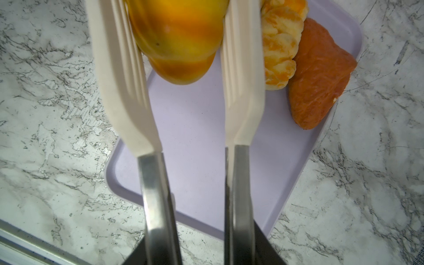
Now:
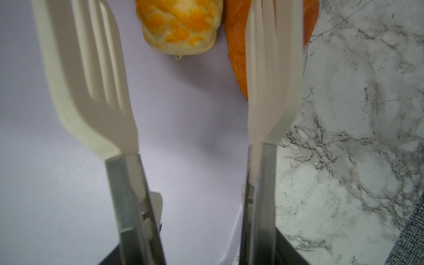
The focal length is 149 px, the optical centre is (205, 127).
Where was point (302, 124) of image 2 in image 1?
[329, 148]
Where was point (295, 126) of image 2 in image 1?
[324, 149]
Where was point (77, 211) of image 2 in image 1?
[179, 169]
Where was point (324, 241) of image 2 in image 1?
[337, 251]
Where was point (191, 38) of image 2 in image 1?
[278, 83]
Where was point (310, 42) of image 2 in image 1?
[341, 94]
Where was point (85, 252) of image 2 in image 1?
[175, 198]
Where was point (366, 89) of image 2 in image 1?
[380, 133]
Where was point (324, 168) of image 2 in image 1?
[343, 187]
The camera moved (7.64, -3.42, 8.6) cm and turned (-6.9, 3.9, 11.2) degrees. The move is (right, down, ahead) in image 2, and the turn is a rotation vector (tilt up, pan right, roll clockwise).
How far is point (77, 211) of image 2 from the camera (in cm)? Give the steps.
In image 1: (179, 169)
Lens distortion: small, but non-square pixels can throw off triangulation
Estimated depth ≈ 14.0 cm
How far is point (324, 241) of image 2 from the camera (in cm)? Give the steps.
In image 1: (337, 251)
Lens distortion: small, but non-square pixels can throw off triangulation
Estimated depth ≈ 22.9 cm
